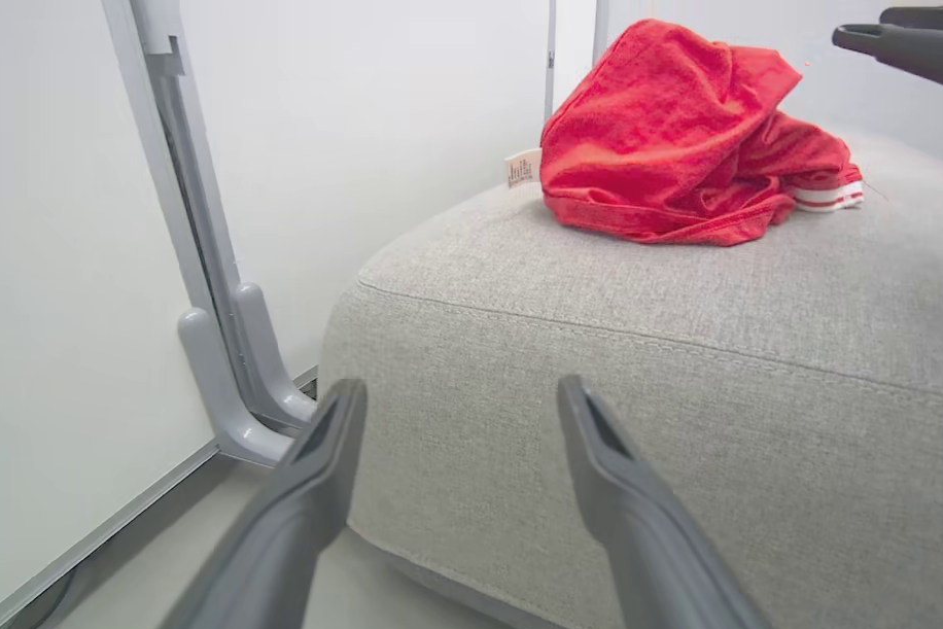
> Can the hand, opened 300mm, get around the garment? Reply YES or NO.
YES
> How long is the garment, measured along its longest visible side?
215mm
